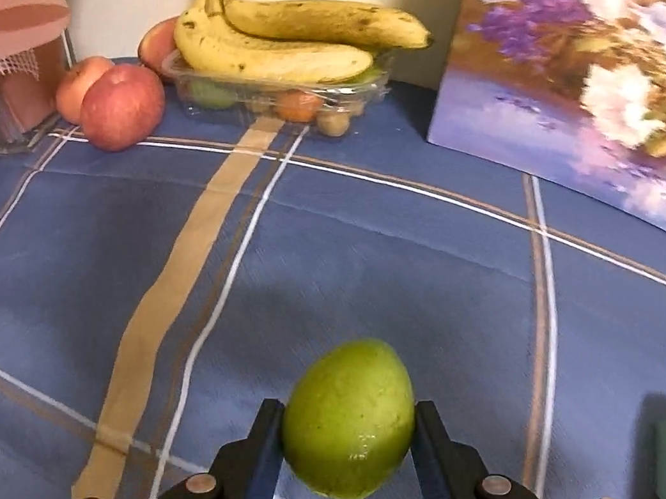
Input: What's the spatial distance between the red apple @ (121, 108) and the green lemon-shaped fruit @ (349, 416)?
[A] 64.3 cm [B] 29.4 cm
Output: B
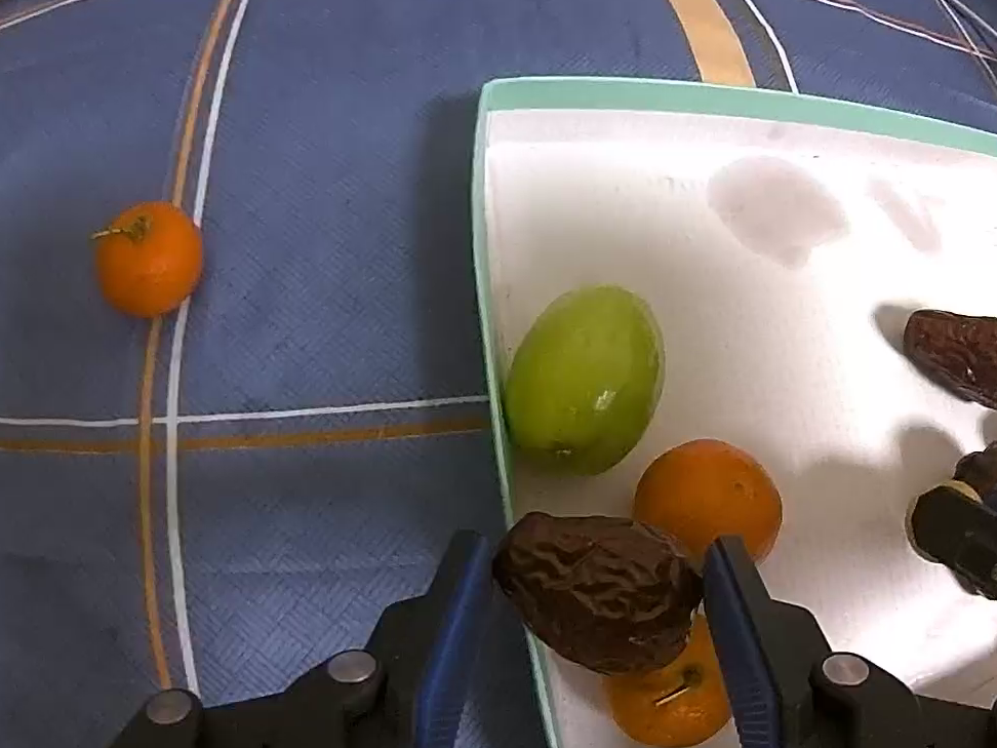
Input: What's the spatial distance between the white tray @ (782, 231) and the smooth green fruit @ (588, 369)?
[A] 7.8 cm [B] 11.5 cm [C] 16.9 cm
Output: B
